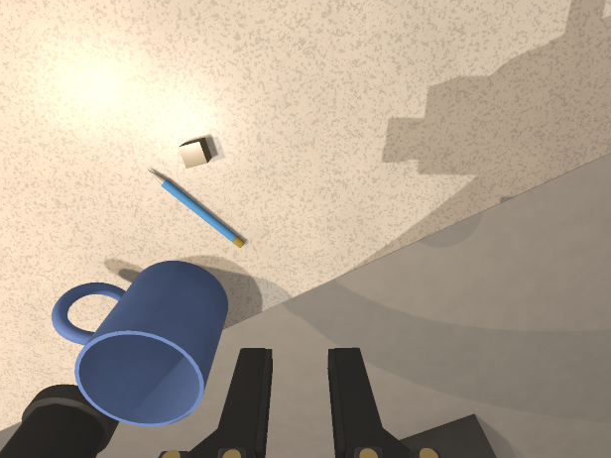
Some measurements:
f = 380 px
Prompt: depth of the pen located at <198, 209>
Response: Around 12.2 in

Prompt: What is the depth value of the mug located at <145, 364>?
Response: Around 13.1 in

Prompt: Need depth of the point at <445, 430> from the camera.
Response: Around 52.9 in

